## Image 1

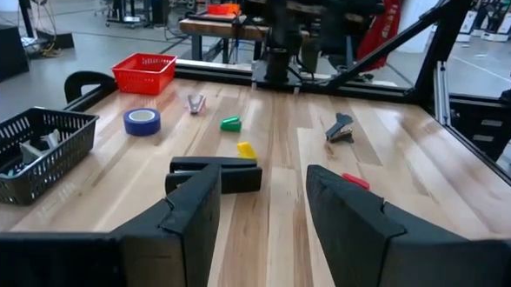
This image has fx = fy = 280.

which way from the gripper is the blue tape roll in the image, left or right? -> left
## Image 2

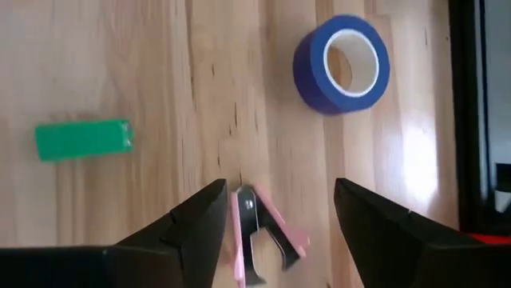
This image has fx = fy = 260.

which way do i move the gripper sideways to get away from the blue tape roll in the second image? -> left
